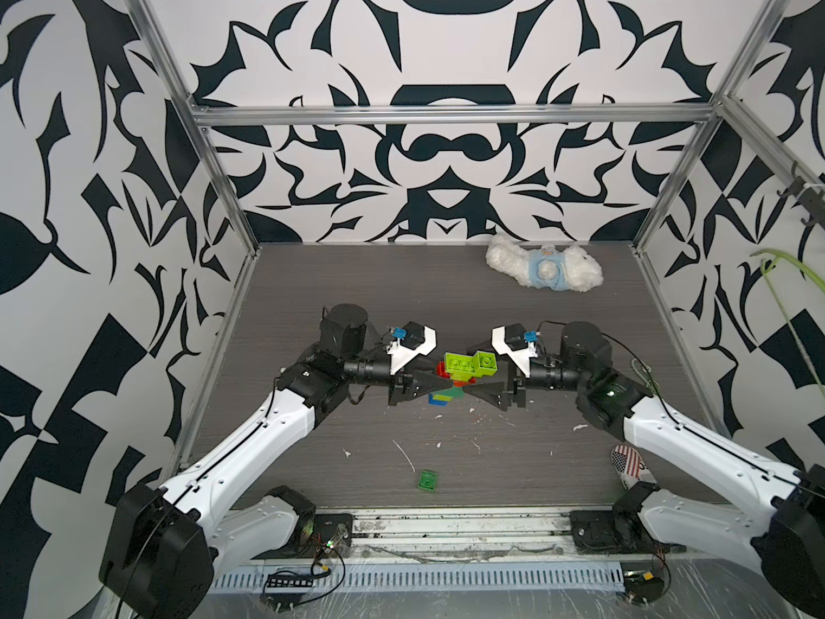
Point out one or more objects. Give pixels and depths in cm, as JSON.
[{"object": "dark green small square brick", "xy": [427, 479], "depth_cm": 80.2}, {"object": "american flag item", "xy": [628, 464], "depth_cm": 81.0}, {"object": "green plastic hanger", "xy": [766, 265], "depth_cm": 80.0}, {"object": "white plush toy", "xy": [546, 267], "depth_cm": 101.2}]
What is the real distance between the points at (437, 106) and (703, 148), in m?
0.657
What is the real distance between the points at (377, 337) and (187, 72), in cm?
74.6
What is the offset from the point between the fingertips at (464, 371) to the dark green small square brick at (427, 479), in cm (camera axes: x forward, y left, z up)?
10.9, 6.3, -23.4
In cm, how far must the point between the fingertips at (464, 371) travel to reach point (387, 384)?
13.4
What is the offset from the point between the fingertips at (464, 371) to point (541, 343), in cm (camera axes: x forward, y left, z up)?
-7.6, -10.9, 5.8
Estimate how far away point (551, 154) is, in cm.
105.6
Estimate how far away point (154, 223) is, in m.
0.839
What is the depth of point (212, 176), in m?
1.044
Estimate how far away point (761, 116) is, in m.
0.841
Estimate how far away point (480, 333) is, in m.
0.623
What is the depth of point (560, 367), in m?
0.654
